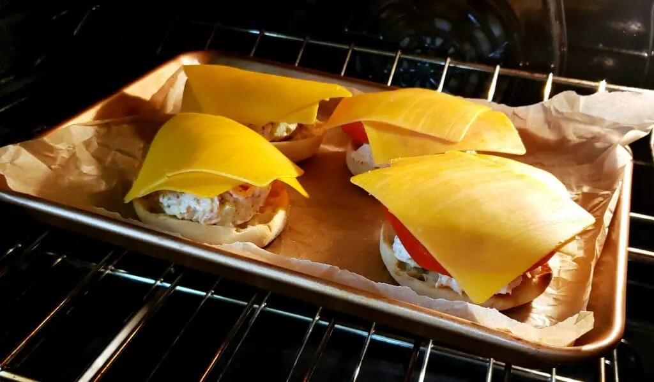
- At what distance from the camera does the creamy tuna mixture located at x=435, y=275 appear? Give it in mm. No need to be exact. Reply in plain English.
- Estimated at 453 millimeters.
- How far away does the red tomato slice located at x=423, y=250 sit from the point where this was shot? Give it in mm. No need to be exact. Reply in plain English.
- 443 millimeters.
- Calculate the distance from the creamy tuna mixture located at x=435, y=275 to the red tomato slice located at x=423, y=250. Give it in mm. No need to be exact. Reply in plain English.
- Looks like 19 millimeters.
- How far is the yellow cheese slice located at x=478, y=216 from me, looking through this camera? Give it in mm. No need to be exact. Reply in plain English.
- Approximately 421 millimeters.
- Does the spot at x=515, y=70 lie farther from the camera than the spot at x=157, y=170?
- Yes
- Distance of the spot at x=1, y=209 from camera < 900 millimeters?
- Yes
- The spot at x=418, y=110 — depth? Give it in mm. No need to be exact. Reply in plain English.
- It's roughly 511 millimeters from the lens.
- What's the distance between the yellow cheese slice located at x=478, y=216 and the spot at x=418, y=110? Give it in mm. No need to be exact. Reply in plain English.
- About 109 millimeters apart.
